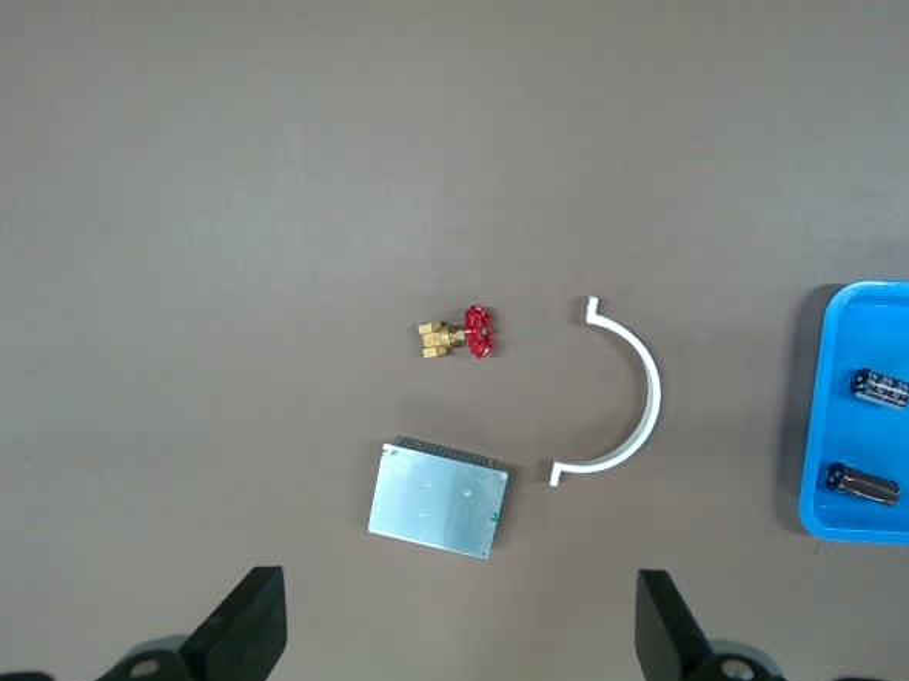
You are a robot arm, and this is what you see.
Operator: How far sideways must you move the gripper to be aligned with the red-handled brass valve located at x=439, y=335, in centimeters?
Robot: 4.8 centimeters left
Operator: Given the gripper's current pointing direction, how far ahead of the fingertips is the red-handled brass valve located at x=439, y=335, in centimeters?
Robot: 43.9 centimeters
